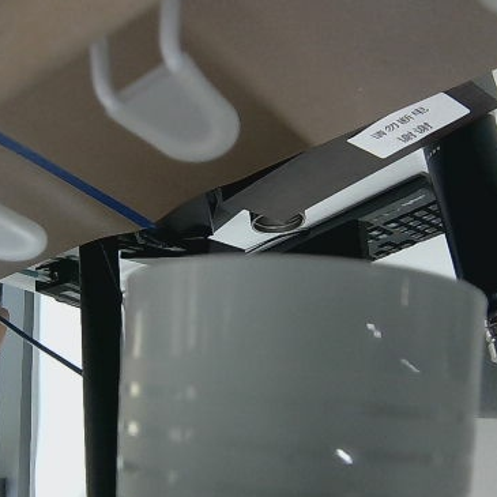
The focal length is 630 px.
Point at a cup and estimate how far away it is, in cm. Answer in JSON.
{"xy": [301, 390], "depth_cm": 11.4}
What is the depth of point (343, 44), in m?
0.34
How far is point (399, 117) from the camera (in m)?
0.47
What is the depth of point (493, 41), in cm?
35.0
